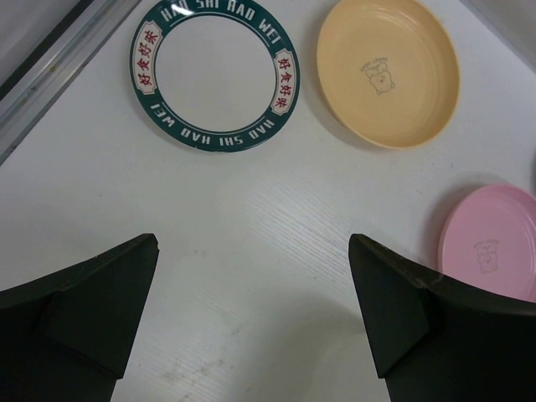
1. To reach the metal strip, what x, y, z offset in centimetres should be added to the fingertip position? Axes are the camera's: x right, y down, z forward.
(-21.1, -15.4, 17.0)
